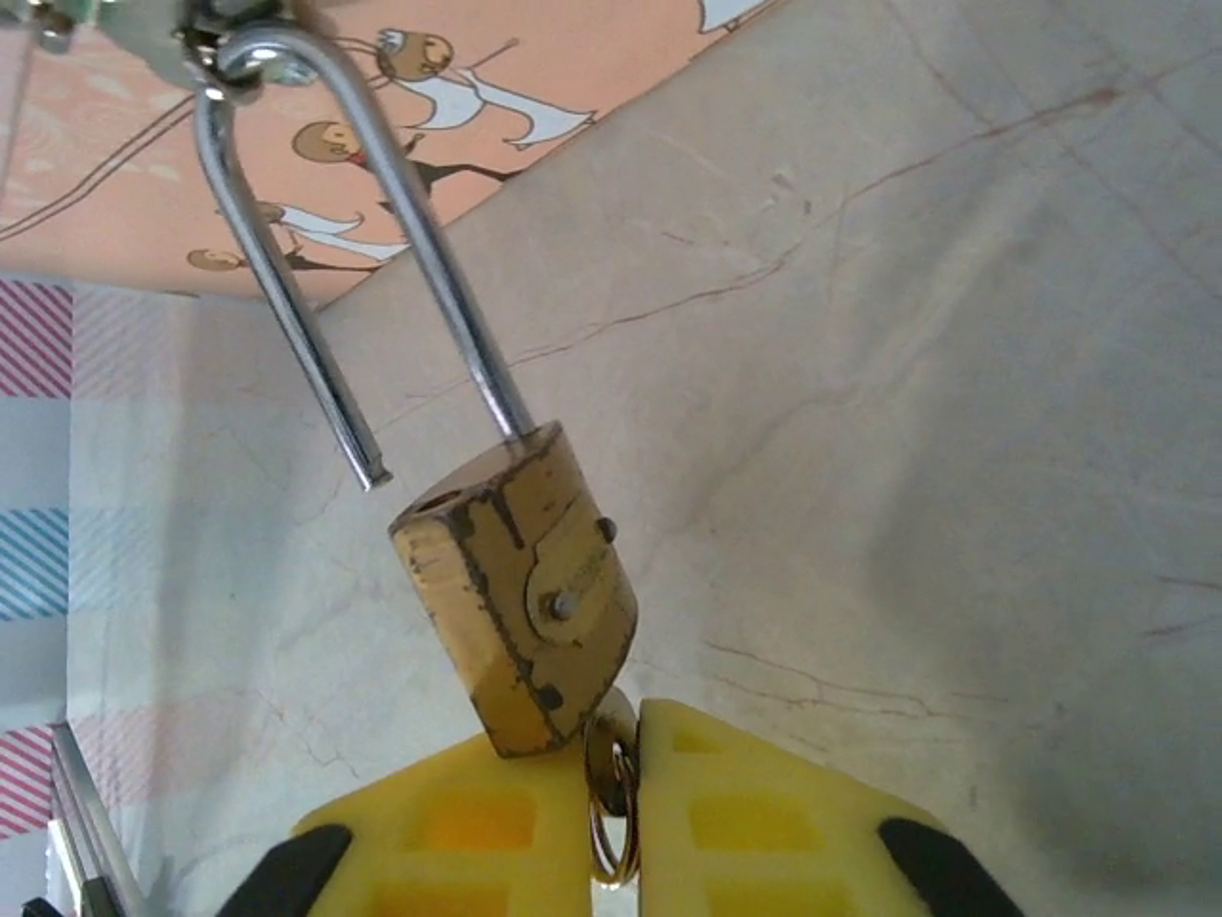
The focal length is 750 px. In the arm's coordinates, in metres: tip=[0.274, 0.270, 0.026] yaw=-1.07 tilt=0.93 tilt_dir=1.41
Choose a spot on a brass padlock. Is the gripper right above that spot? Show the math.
Brass padlock: pixel (506, 553)
Going straight down, the gripper lands at: (699, 717)
Offset right in the image ≈ 0.010 m, ignoring height (the point only appears left of the landing spot because of the viewpoint)
Offset up in the image ≈ 0.025 m
Image right, in the arm's axes = (cos(yaw), sin(yaw)) = (cos(-1.07), sin(-1.07)) = (0.480, -0.877)
Image up, in the arm's axes = (-sin(yaw), cos(yaw)) = (0.877, 0.480)
Move = offset right · image right + offset up · image up = 0.010 · (0.480, -0.877) + 0.025 · (0.877, 0.480) = (0.027, 0.003) m
Target = tip + move = (0.274, 0.270) + (0.027, 0.003) = (0.301, 0.273) m
Distance to move = √(0.027² + 0.003²) = 0.027 m
Lined up (within 0.02 m)? 0.027 ≥ 0.02, so no
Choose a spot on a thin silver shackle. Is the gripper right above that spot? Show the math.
Thin silver shackle: pixel (256, 42)
Going straight down, the gripper lands at: (699, 717)
Offset right in the image ≈ -0.013 m
Offset up in the image ≈ 0.080 m
Image right, in the arm's axes = (cos(yaw), sin(yaw)) = (cos(-1.07), sin(-1.07)) = (0.480, -0.877)
Image up, in the arm's axes = (-sin(yaw), cos(yaw)) = (0.877, 0.480)
Move = offset right · image right + offset up · image up = -0.013 · (0.480, -0.877) + 0.080 · (0.877, 0.480) = (0.064, 0.050) m
Target = tip + move = (0.274, 0.270) + (0.064, 0.050) = (0.338, 0.320) m
Distance to move = √(0.064² + 0.050²) = 0.081 m
Lined up (within 0.02 m)? 0.081 ≥ 0.02, so no
